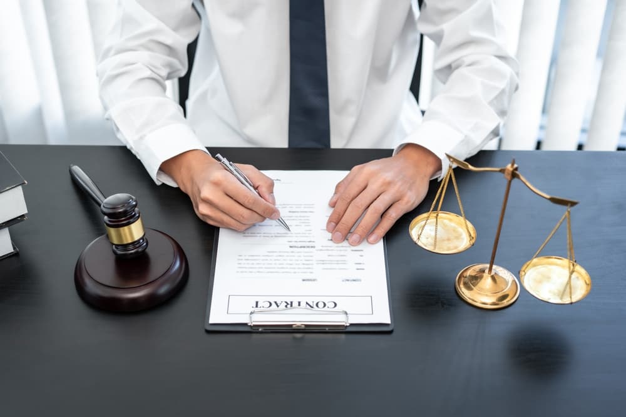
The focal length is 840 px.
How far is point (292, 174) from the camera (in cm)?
121.3
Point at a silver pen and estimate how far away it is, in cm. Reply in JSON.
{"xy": [244, 181], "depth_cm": 112.1}
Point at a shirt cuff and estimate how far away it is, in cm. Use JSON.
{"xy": [166, 149], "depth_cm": 118.9}
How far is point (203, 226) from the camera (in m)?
1.105
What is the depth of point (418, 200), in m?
1.142
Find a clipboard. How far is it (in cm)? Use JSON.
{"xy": [292, 313], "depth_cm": 96.3}
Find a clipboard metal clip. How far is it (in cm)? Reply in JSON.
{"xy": [298, 319], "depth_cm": 95.4}
